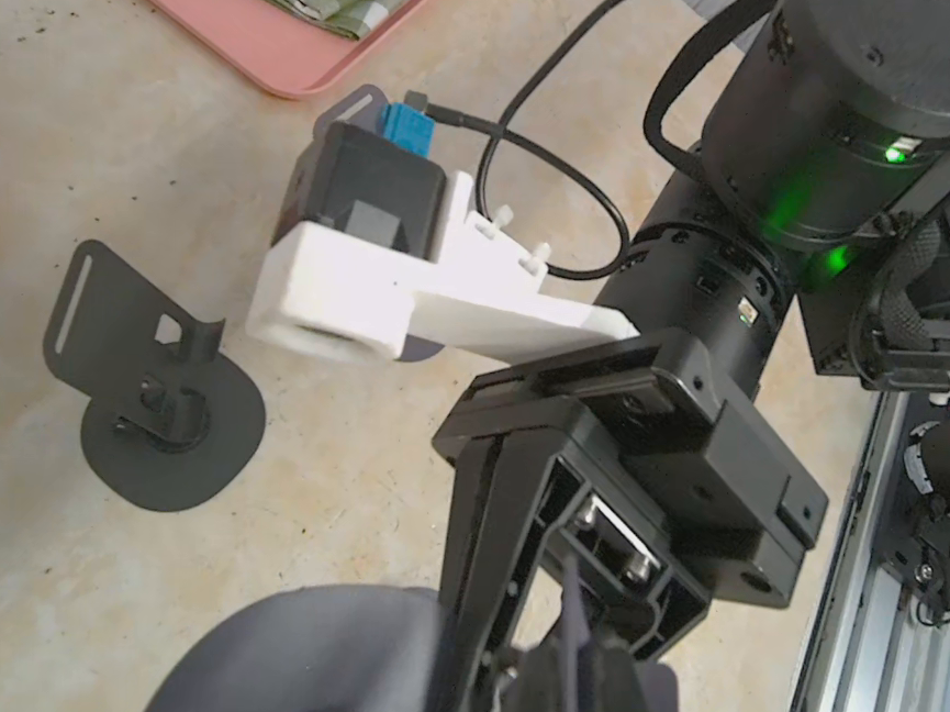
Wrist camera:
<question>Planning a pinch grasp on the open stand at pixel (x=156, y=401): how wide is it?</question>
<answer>95mm.</answer>
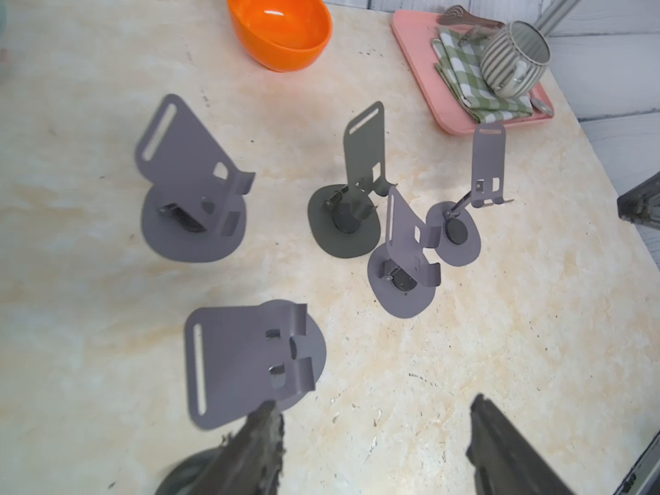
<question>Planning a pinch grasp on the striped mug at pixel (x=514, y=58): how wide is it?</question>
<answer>95mm.</answer>
